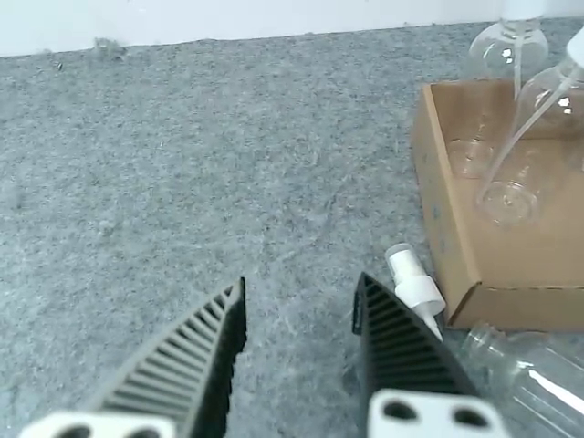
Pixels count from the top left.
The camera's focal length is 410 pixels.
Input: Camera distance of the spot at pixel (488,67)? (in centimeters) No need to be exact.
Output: 24 centimeters
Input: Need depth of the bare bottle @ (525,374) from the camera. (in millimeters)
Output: 208 millimeters
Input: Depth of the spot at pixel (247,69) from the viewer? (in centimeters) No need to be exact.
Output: 40 centimeters
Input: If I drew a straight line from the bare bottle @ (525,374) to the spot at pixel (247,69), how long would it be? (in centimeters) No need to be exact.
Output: 33 centimeters
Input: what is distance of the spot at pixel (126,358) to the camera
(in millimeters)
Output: 230 millimeters
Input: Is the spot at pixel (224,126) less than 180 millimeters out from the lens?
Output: no
